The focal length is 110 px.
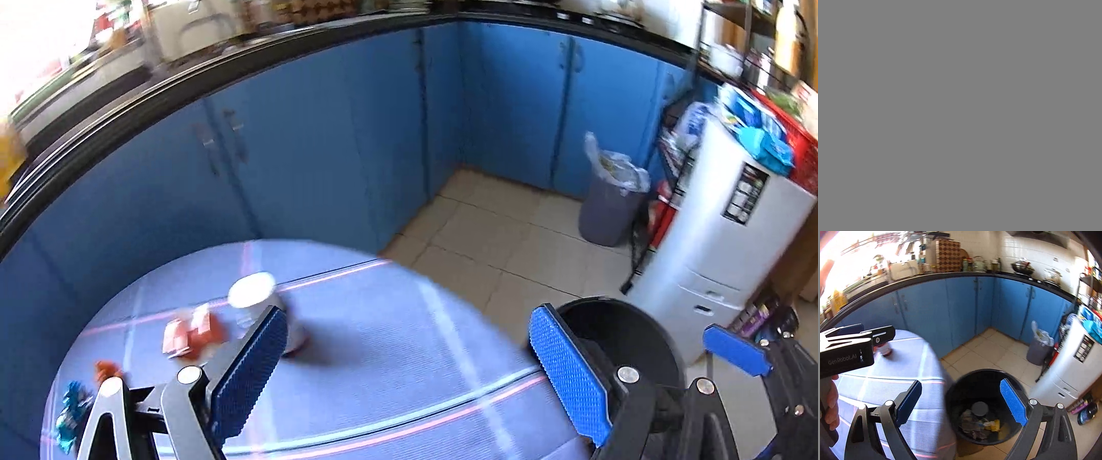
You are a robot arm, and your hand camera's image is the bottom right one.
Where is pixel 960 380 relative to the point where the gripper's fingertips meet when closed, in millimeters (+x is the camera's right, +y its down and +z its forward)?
(-3, 47, 166)

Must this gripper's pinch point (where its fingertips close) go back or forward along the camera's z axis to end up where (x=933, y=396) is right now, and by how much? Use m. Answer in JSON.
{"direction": "forward", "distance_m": 0.056}

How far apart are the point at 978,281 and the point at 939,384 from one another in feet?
3.36

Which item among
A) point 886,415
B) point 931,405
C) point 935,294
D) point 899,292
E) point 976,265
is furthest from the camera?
point 976,265

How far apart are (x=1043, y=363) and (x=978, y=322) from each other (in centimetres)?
89.4

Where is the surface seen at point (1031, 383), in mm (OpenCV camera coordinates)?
(658, 303, 818)

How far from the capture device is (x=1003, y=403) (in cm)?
35.9

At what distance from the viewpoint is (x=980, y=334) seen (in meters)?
1.40

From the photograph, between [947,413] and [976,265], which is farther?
[976,265]

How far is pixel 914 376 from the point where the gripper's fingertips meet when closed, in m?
0.14

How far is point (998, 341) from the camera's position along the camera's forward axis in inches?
50.23

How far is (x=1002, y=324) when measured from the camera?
4.300 feet

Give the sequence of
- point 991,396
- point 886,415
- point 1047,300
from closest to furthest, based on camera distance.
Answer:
point 886,415 < point 991,396 < point 1047,300

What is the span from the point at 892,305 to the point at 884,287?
12.2 centimetres

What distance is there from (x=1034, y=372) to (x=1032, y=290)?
84.4 centimetres

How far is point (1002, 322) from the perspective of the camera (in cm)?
129.3

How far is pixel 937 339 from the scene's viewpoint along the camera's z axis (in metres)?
0.90

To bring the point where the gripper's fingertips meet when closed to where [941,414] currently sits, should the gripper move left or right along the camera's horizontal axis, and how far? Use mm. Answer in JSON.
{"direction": "left", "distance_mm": 35}

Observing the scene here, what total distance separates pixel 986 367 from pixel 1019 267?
124.5 centimetres

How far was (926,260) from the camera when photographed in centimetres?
85.5

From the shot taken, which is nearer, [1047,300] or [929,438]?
[929,438]

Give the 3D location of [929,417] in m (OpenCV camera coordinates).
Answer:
(-0.054, 0.115, 0.154)

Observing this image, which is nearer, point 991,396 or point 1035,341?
point 991,396

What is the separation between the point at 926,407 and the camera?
16.9 centimetres

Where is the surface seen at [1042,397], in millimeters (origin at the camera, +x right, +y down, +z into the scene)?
(581, 333, 560)

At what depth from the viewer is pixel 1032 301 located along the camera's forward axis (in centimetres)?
85.9

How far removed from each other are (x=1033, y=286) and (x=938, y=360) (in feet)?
3.79
